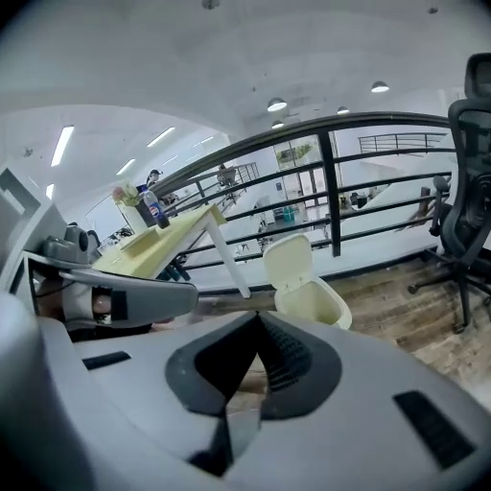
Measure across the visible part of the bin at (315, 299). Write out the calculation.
Actual size ≈ 21.7 cm
Opposite edges: (275, 307), (322, 279)
Size in pixels = √((322 − 275)² + (307 − 279)²) = 55 px
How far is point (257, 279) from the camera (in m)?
1.119
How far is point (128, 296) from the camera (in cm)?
7.4
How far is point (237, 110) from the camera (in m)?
3.643
